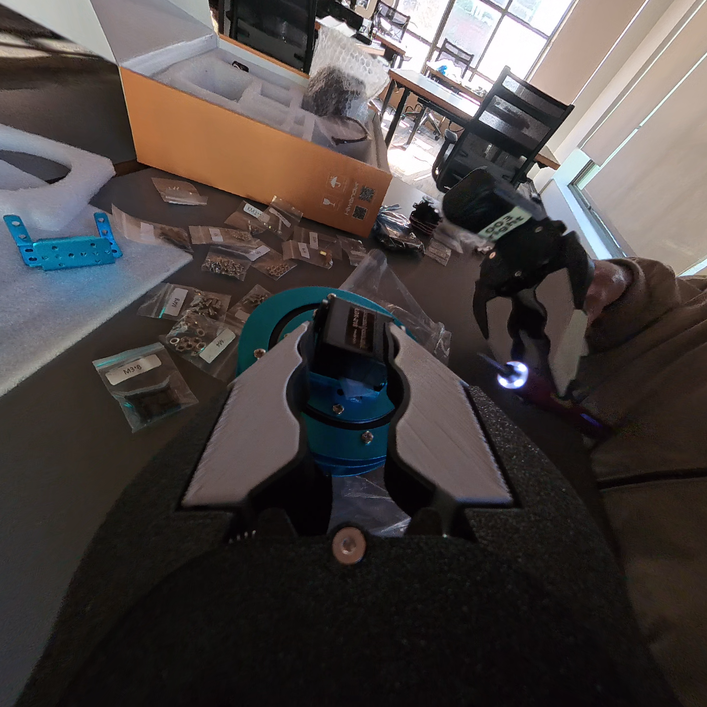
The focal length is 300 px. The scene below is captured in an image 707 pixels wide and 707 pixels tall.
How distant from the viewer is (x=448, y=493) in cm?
6.4

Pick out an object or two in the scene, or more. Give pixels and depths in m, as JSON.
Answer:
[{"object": "open orange box", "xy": [245, 145], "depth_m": 0.329}, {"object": "blue U-bracket", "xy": [63, 248], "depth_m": 0.213}, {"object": "black servo block", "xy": [354, 332], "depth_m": 0.148}, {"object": "blue round turntable assembly", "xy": [344, 432], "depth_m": 0.148}]

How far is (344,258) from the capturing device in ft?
1.224

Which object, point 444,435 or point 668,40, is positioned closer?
point 444,435

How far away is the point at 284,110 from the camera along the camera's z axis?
0.419 m

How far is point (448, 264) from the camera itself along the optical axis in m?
0.470

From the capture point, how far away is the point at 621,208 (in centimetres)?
269.7

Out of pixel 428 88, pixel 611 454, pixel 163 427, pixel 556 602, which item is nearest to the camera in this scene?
pixel 556 602

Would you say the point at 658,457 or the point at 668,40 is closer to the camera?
the point at 658,457

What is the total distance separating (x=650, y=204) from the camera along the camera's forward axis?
2383 mm

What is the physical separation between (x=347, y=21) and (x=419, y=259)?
2.674 meters

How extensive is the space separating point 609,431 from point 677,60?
5.069m

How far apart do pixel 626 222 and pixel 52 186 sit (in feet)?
11.827

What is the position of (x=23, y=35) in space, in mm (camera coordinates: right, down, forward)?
(-2126, -2048, 1910)

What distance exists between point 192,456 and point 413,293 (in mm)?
349

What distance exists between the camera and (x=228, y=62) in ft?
1.571

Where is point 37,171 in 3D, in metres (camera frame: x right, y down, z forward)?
(-0.295, -0.170, 0.277)

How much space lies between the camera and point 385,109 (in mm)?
3855
